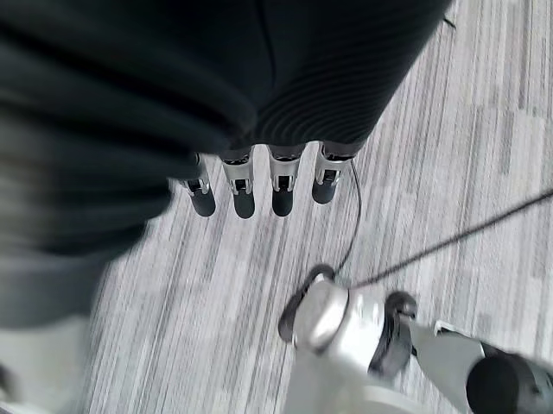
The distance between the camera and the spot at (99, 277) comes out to 9.3 centimetres.
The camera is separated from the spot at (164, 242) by 62.2 centimetres.
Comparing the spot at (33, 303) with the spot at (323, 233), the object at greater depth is the spot at (323, 233).
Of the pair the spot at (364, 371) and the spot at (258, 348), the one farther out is the spot at (258, 348).
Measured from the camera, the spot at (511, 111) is 64.4 centimetres away.
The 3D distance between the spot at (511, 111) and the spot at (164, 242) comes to 87.1 centimetres.
